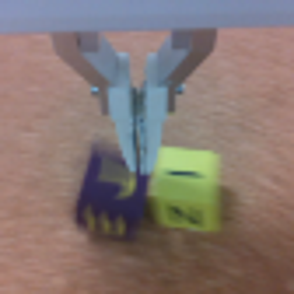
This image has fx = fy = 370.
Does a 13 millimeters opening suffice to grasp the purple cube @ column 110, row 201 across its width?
no
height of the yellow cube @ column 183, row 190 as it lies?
I'd say 39 millimeters.
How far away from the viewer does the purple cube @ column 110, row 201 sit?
Somewhere near 190 millimeters.
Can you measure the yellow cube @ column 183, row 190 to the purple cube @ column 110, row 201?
Around 40 millimeters, point to point.
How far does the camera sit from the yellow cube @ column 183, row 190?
About 200 millimeters from the camera.
